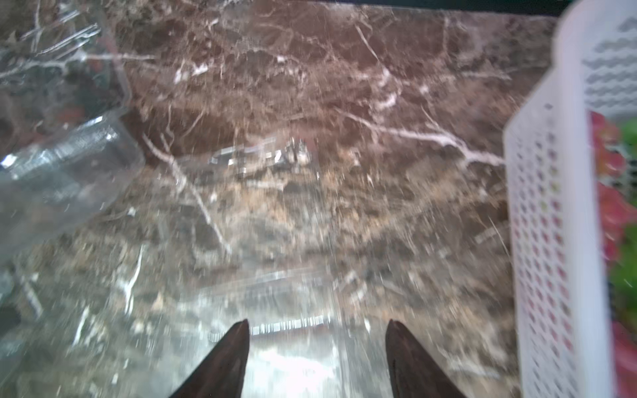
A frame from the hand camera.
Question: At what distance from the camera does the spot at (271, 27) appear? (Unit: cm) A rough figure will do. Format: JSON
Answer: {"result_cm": 26}

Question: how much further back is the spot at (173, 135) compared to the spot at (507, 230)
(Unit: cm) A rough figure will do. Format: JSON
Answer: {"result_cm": 4}

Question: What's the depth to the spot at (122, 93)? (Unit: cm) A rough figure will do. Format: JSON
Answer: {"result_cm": 27}

